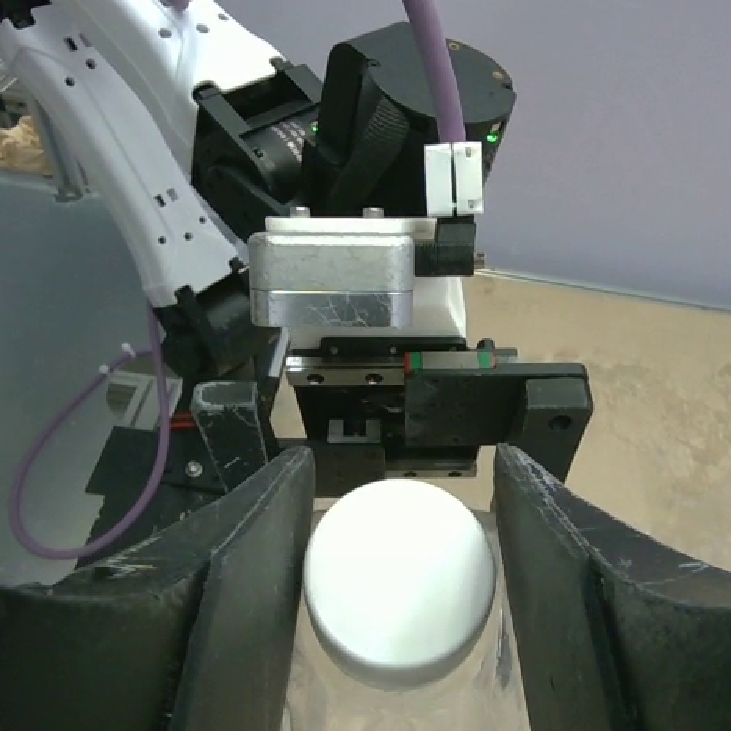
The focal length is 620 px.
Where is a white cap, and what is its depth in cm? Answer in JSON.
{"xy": [401, 578], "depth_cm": 12.3}
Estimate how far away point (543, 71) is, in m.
0.600
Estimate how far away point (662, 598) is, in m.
0.050
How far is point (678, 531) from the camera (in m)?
0.547
